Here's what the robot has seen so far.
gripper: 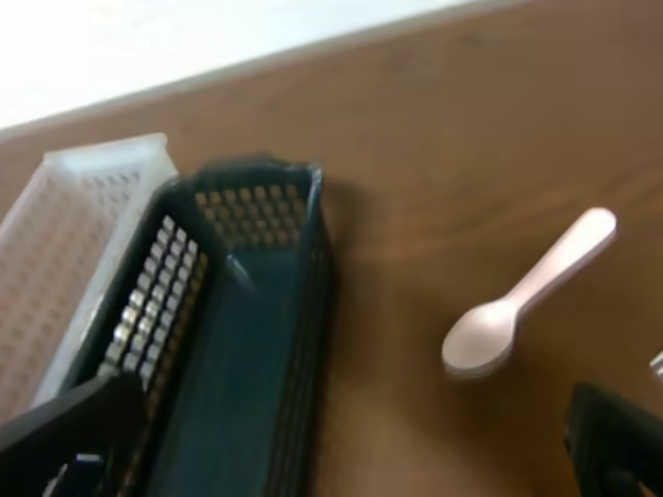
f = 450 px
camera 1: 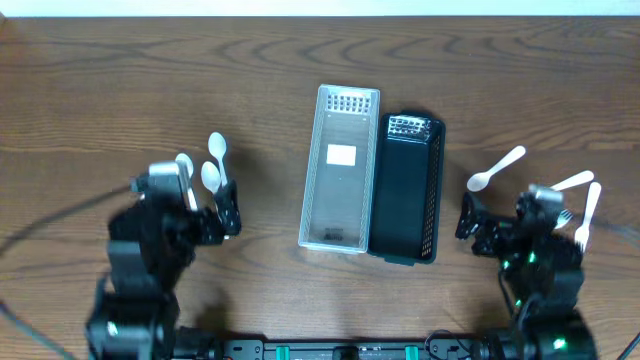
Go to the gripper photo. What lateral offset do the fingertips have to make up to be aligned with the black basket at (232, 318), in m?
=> 0.092 m left.
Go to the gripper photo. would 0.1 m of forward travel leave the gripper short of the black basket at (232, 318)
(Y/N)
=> Y.
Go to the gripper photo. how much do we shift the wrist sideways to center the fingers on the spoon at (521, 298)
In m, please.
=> 0.108 m right.
